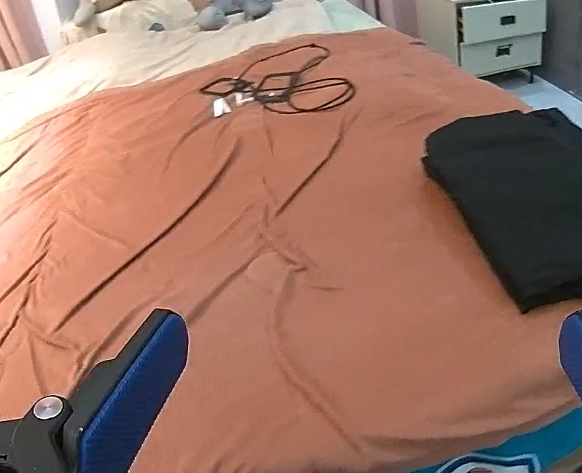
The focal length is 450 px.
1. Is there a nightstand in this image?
Yes.
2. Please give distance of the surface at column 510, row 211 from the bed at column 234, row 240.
272 mm.
